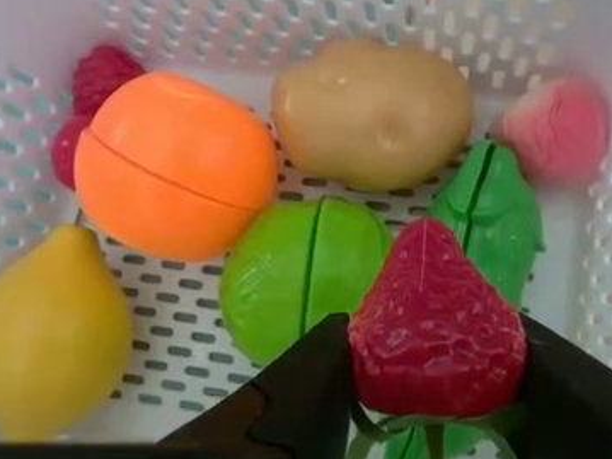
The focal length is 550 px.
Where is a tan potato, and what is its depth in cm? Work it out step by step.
Location: (372, 111)
Edge pixels: (273, 114), (474, 114)
Span in pixels = 474 - 273 = 201 px
Physical span: about 5.7 cm
Distance = focal length * physical span / span in pixels = 550 * 5.7 / 201 = 15.6 cm
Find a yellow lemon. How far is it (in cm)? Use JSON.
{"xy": [43, 340], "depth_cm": 13.8}
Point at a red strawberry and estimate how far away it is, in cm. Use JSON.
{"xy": [435, 336], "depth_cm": 8.1}
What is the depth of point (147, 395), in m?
0.173
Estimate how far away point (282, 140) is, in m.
0.158
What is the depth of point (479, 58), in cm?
16.0
